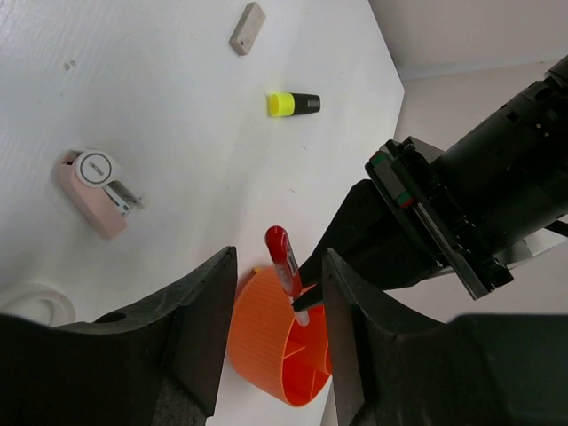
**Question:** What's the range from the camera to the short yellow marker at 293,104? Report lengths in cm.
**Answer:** From the viewpoint of this photo, the short yellow marker at 293,104 is 42.9cm away.

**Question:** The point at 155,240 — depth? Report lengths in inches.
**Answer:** The estimated depth of the point at 155,240 from the camera is 12.3in.

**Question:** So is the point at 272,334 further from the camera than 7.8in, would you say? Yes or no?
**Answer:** Yes.

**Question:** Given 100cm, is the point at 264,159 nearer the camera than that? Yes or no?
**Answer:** Yes.

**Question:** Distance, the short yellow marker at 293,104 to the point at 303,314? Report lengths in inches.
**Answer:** A straight line from the short yellow marker at 293,104 to the point at 303,314 would be 11.6in long.

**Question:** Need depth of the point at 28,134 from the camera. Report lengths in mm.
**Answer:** The range from the camera to the point at 28,134 is 223mm.

